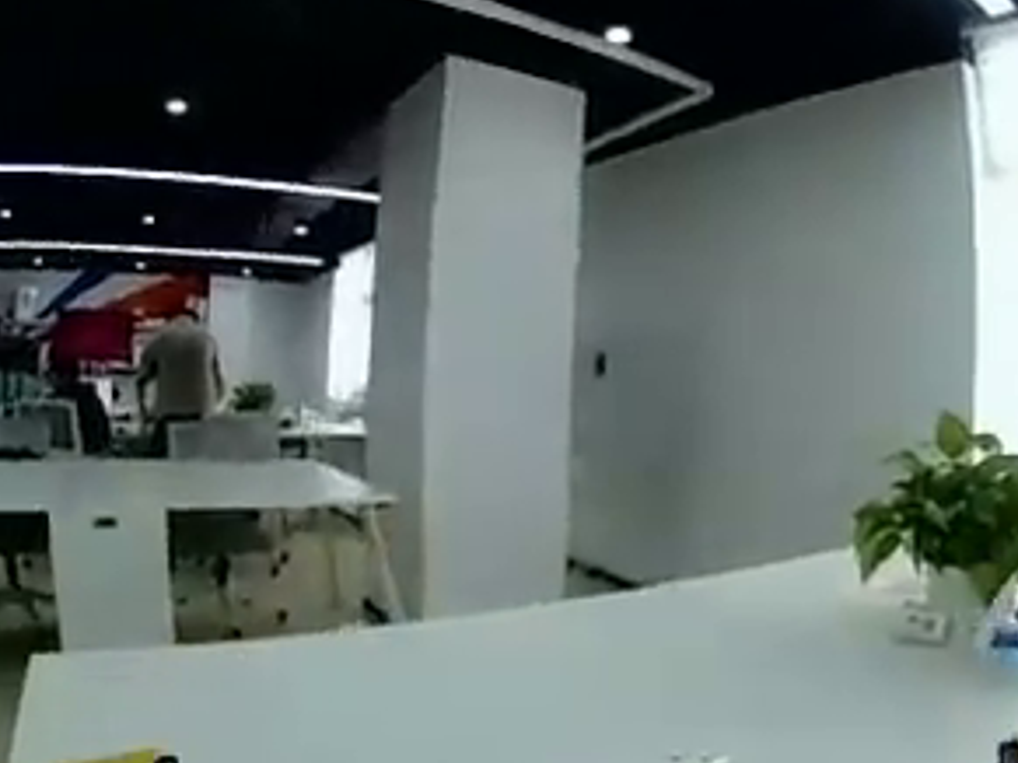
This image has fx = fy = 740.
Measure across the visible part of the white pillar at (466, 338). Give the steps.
True size: about 83.7 cm
Opposite edges: (374, 335), (570, 342)
Size in the image = sqrt((570 - 374)^2 + (342 - 335)^2) = 196 px
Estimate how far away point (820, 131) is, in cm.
288.3
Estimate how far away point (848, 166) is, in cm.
278.4
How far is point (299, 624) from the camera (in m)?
2.992
